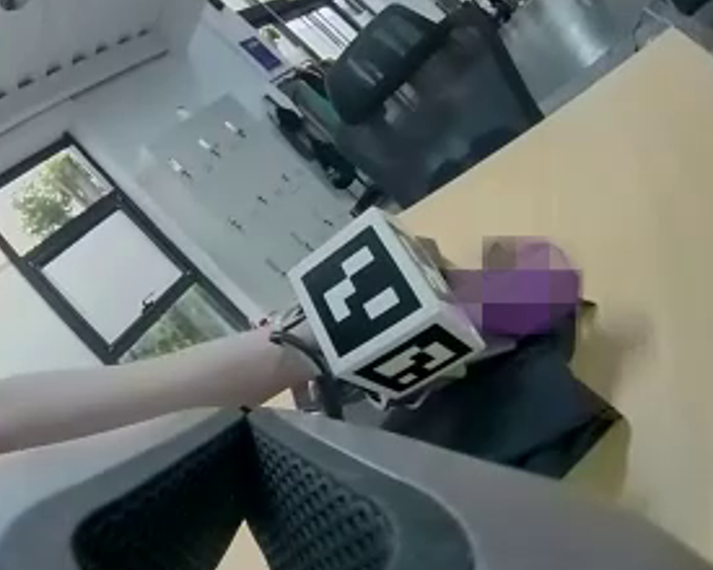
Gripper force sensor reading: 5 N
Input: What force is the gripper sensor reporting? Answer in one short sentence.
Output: The gripper force sensor reads 5 N.
Input: How far away from the viewer does pixel 55,6 sit?
Output: 1.54 metres
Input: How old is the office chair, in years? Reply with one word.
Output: Unknown
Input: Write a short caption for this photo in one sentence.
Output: An arm wearing a marker cube reaches over a light wooden table in an office.
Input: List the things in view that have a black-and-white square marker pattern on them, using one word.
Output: Cube
Input: What depth does the camera see the point @ 543,410 at?
Output: 0.26 metres
